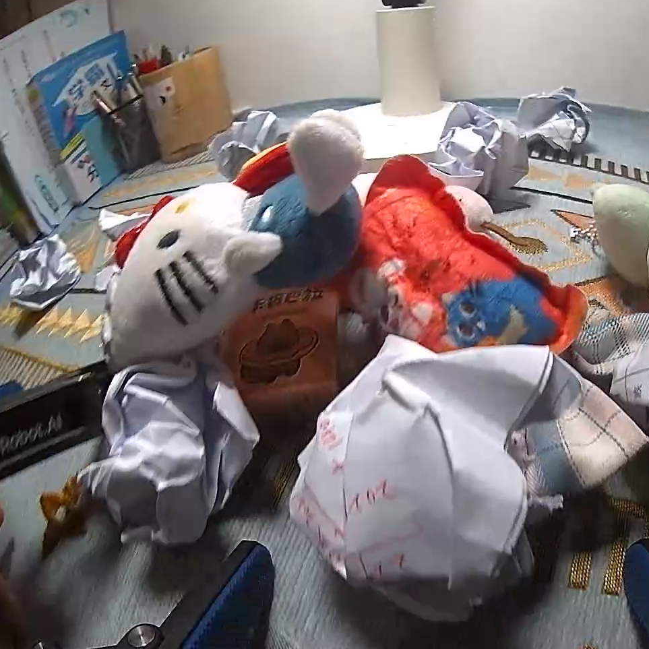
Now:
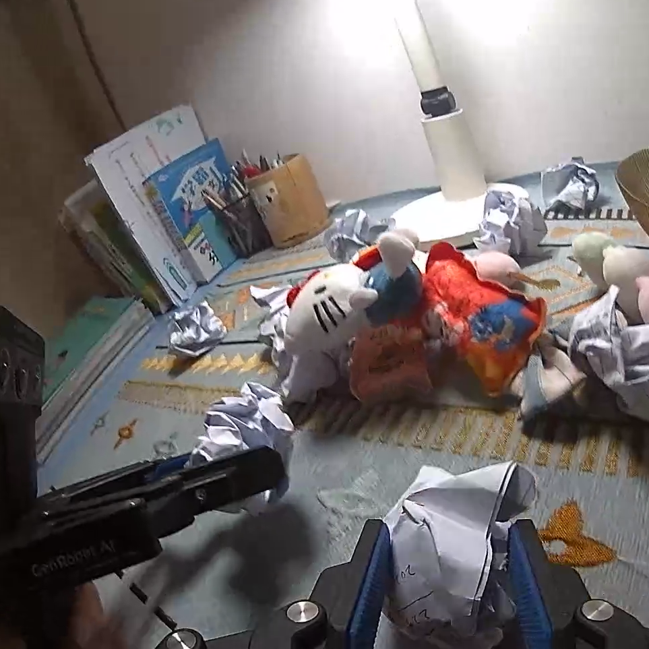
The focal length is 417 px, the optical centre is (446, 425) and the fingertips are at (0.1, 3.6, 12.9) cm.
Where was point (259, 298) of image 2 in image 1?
[110, 231]
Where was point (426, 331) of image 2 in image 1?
[351, 304]
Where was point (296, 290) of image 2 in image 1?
[132, 237]
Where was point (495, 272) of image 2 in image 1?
[471, 219]
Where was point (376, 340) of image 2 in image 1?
[260, 313]
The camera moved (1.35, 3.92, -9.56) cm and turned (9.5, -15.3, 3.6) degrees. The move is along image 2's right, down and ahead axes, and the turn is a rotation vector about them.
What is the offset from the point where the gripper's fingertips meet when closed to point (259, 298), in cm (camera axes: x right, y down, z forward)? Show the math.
In image 1: (110, 231)
Lens distortion: too large to triangulate
Depth ≈ 27.7 cm
Right of the camera ≈ -13.9 cm
Down from the camera ≈ -9.5 cm
Offset = (right, down, depth) − fingertips = (-13.9, -9.5, 27.7) − (0.1, 3.6, 12.9) = (-14.0, -13.1, 14.8) cm
Would the fingertips close on that exact spot? no
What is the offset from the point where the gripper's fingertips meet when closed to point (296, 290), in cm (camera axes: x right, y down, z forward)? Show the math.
In image 1: (132, 237)
Lens distortion: too large to triangulate
Depth ≈ 22.7 cm
Right of the camera ≈ -8.9 cm
Down from the camera ≈ -8.0 cm
Offset = (right, down, depth) − fingertips = (-8.9, -8.0, 22.7) − (0.1, 3.6, 12.9) = (-9.0, -11.6, 9.8) cm
Would the fingertips close on that exact spot? no
